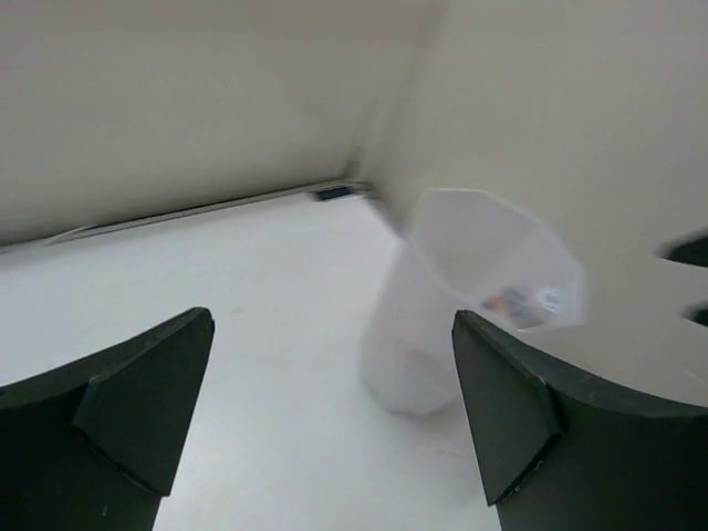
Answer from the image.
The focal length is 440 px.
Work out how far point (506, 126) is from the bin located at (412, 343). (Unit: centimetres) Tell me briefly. Straight-line distance, point (506, 126) to the bin located at (412, 343): 43.9 cm.
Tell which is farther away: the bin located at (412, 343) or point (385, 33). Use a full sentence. From the camera's viewpoint, the farther of the bin located at (412, 343) and point (385, 33) is point (385, 33).
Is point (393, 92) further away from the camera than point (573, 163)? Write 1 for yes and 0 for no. 1
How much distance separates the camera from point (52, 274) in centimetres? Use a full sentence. In this image, the depth of point (52, 274) is roughly 61.9 cm.
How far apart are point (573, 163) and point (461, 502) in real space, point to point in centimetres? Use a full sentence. The distance separating point (573, 163) and point (461, 502) is roughly 52.3 cm.
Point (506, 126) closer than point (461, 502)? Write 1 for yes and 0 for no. 0
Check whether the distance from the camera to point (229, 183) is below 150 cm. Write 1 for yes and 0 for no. 1
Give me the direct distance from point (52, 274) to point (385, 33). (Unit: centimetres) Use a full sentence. The 3D distance between point (52, 274) and point (385, 33) comes to 66.5 cm.
